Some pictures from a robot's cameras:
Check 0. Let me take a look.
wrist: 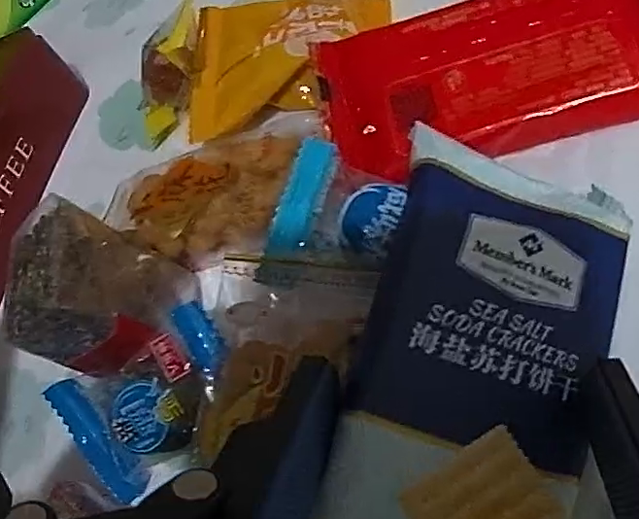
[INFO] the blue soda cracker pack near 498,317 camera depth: 11.7 centimeters.
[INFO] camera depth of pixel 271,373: 14.1 centimeters.
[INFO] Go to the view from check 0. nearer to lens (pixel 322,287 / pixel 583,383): Pixel 583,383.
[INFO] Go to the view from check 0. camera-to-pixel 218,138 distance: 21.0 centimeters.
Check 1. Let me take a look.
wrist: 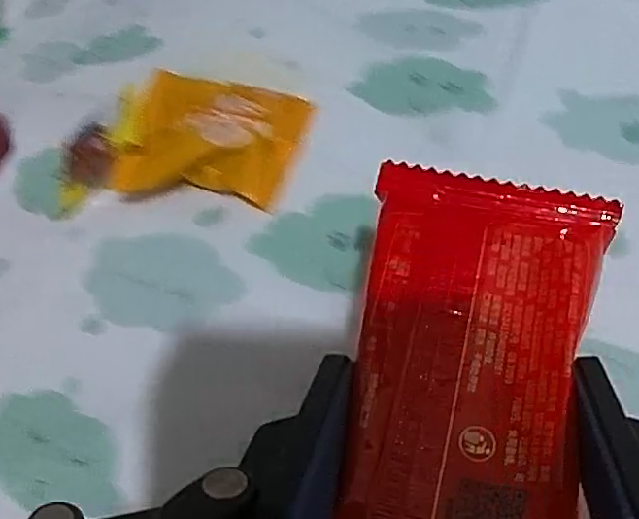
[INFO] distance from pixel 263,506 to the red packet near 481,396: 5.0 centimeters.
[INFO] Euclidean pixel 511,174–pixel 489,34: 10.2 centimeters.
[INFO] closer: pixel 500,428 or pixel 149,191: Pixel 500,428.
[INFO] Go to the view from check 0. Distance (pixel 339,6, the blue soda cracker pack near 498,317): 14.6 centimeters.
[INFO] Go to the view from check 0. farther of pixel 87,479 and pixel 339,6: Pixel 339,6.
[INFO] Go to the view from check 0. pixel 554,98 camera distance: 15.3 centimeters.
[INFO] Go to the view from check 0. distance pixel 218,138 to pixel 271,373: 10.1 centimeters.
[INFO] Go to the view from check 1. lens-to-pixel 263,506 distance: 7.8 centimeters.
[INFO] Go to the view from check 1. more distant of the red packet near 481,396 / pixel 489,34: Pixel 489,34.
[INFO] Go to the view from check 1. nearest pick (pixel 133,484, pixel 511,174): Pixel 133,484.
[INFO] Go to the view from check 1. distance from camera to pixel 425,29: 29.0 centimeters.
